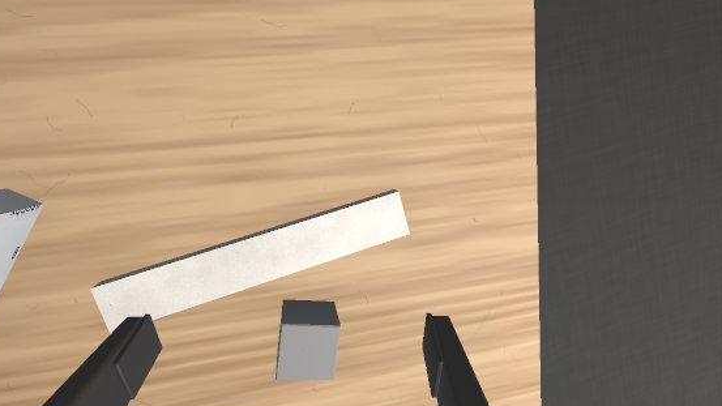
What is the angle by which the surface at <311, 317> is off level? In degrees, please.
90
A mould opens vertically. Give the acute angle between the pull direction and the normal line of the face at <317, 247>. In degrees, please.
0
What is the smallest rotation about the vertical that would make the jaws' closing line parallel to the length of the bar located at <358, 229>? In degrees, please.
16
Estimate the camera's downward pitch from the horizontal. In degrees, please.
76
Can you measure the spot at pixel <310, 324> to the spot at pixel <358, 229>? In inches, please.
2
